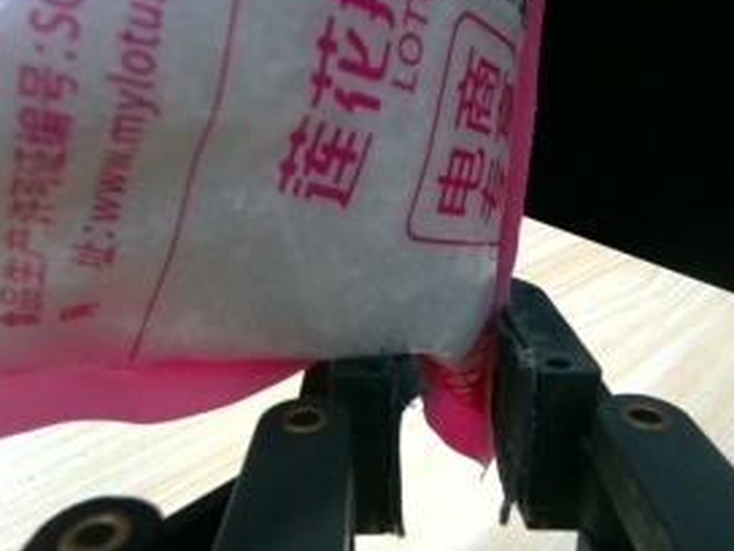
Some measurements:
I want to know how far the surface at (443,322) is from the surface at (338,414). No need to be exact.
About 2cm
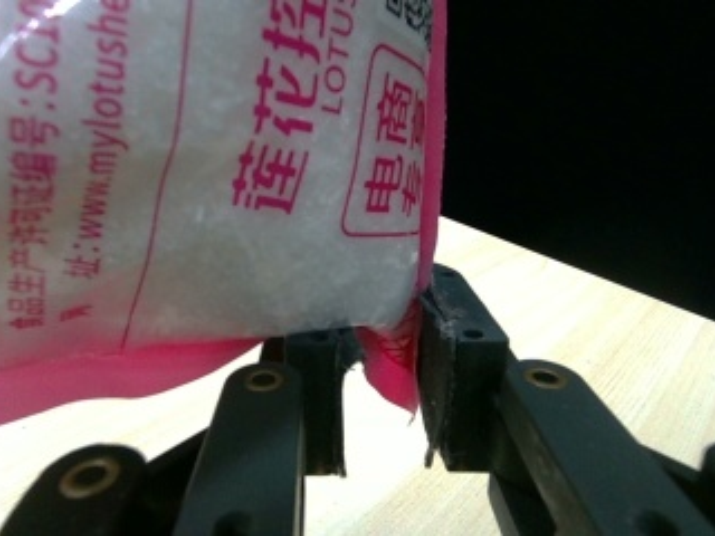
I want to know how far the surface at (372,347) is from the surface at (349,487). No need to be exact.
About 10cm
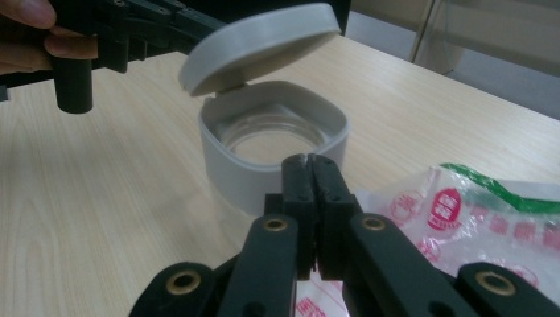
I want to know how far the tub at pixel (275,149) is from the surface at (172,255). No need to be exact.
About 14cm
